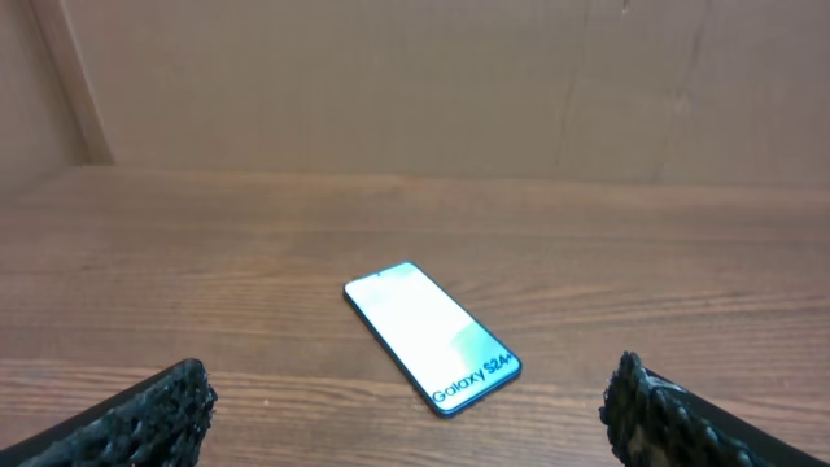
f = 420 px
Quick one: lateral offset from the jaws to the phone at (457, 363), in cm? Round it. -> 3 to the right
How far is the phone beyond where the jaws currently end, along the gripper axis, in cm? Round it. Just the number. -> 16
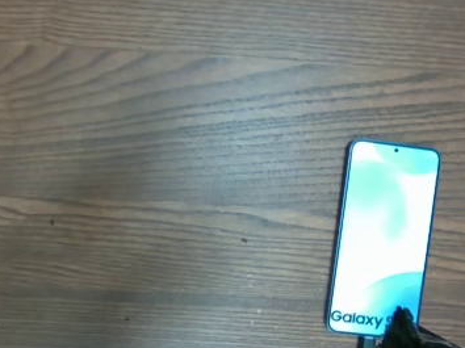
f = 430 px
Quick one: lateral offset from the jaws to the phone, in cm? Round it. -> 16 to the right
How far is the phone beyond where the jaws currently end, along the gripper axis, in cm? Round it. Just the number. -> 22
